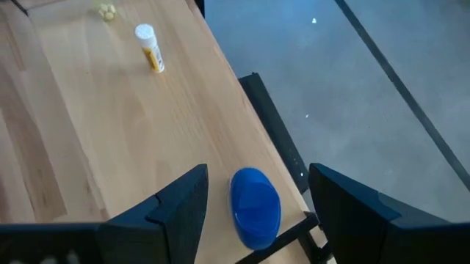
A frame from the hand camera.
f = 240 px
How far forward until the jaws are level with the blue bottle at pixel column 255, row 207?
Estimated 6.1 centimetres.

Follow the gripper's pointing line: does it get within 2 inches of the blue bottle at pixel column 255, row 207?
no

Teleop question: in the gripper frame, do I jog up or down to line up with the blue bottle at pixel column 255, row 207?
Shift down.

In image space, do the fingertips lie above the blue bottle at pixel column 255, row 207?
Yes.

